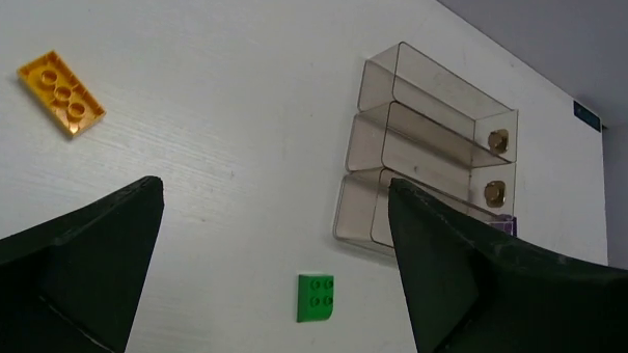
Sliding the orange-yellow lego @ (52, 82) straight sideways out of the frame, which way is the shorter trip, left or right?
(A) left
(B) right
A
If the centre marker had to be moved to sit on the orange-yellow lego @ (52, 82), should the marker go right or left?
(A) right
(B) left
B
